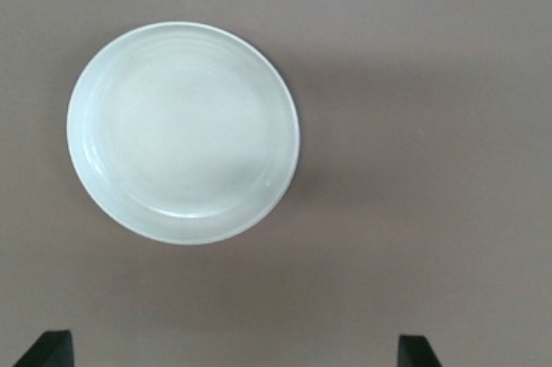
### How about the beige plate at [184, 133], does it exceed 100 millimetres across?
yep

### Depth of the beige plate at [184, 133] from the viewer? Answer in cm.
49.3 centimetres

